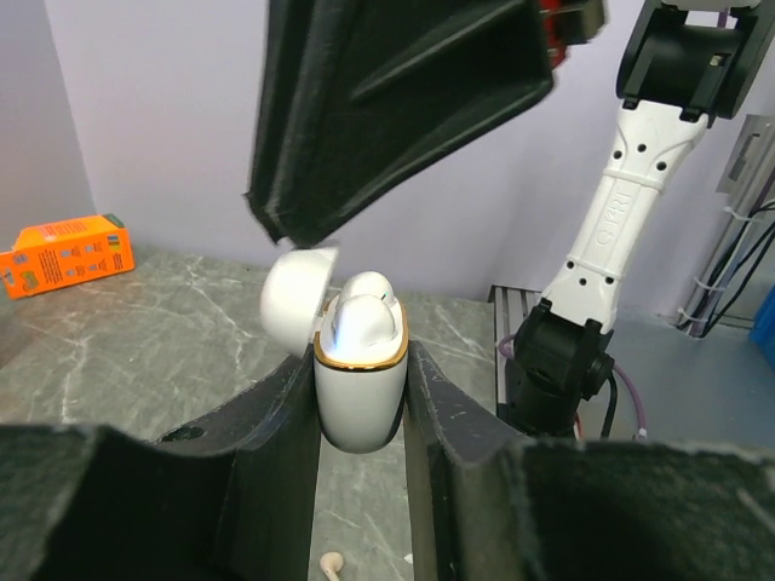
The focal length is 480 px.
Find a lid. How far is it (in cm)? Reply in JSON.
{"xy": [294, 289], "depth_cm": 11.4}
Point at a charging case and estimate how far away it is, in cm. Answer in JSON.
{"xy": [359, 335], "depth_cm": 10.8}
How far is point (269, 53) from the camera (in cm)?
11.5
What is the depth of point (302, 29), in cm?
11.2
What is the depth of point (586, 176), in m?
0.662
